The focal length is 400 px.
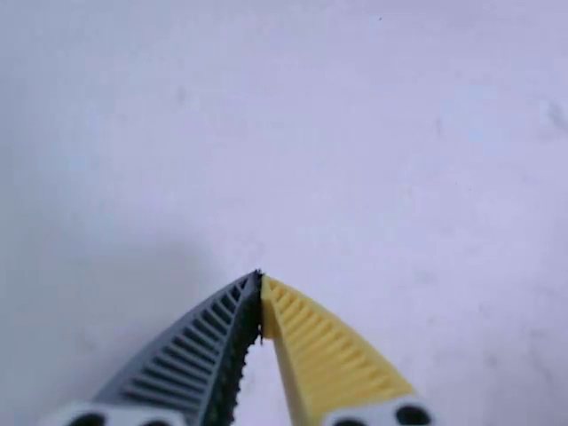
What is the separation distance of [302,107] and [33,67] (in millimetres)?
121

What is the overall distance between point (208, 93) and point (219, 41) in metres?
0.03

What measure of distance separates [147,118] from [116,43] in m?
0.04

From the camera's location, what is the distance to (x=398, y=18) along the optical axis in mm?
209

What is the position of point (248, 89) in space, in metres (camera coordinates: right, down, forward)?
(-0.017, -0.059, 0.187)

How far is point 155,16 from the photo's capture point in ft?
0.63

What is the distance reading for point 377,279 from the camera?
167mm

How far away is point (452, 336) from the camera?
164 mm

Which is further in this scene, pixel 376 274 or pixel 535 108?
pixel 535 108

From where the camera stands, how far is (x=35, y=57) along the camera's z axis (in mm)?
179

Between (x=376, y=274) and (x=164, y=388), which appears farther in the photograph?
(x=376, y=274)

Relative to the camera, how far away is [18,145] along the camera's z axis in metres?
0.17

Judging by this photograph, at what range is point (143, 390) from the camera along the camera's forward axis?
0.08 metres

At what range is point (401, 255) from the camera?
0.563ft

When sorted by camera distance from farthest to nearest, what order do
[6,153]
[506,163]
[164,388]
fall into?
[506,163], [6,153], [164,388]

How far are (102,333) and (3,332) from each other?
0.114ft

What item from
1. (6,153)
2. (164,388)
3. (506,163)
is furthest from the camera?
(506,163)

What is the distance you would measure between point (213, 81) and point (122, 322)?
112 millimetres

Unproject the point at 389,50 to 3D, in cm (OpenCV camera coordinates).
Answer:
(5.3, -8.3, 20.3)

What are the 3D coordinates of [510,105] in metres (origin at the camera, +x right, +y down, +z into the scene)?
(0.113, -0.055, 0.201)

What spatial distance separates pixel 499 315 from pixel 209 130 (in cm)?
14.7

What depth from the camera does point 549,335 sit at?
0.17 metres
